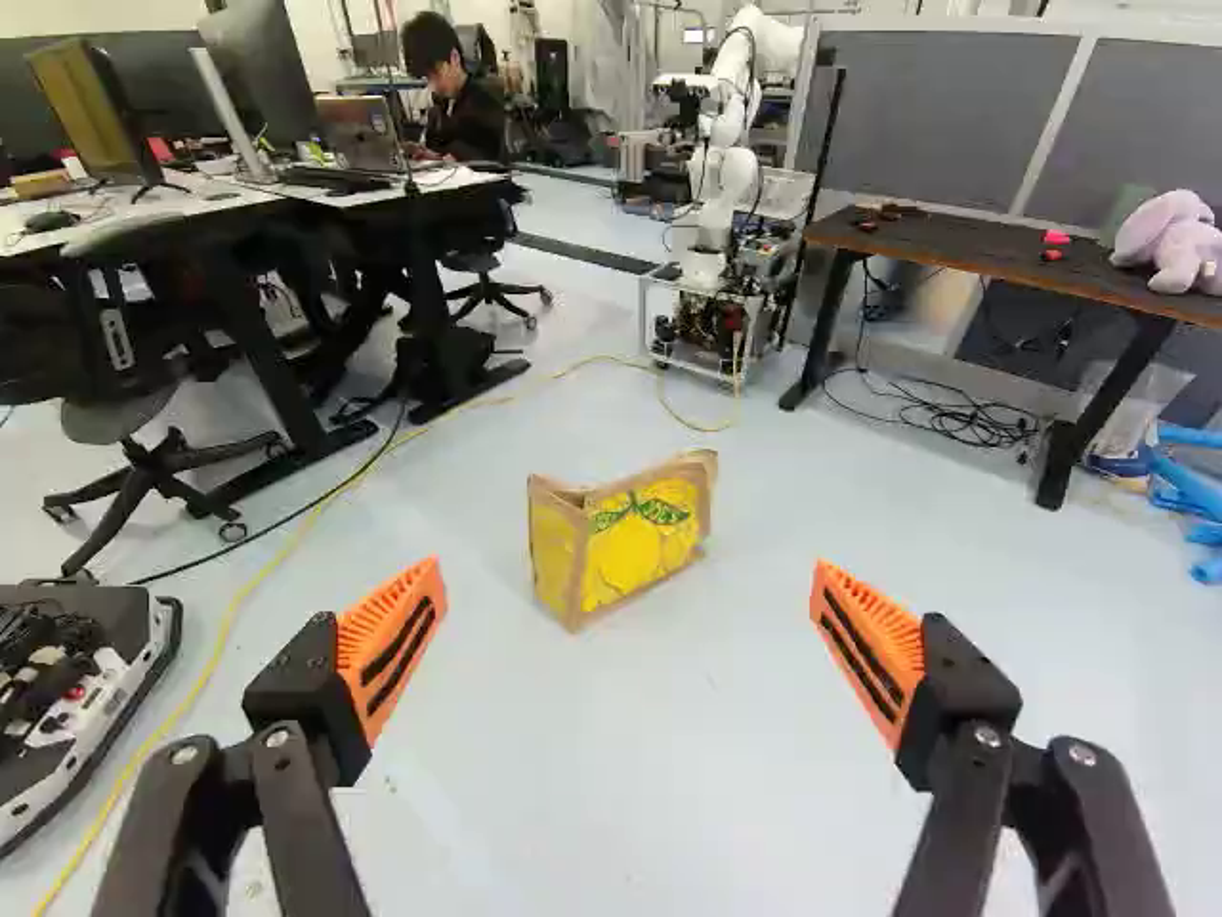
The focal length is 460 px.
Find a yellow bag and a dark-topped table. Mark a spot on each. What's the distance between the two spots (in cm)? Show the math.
Yellow bag: pixel (650, 549), depth ≈ 113.5 cm
Dark-topped table: pixel (995, 264), depth ≈ 118.5 cm
Difference in the image plane ≈ 117.4 cm
Depth difference = 118.5 - 113.5 = 5.0 cm
Straight-line distance = sqrt(difference in the image plane^2 + depth difference^2) = sqrt(117.4^2 + 5.0^2) = 117.5 cm
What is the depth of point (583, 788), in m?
0.845
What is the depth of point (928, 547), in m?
1.280
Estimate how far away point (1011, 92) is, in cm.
137.0
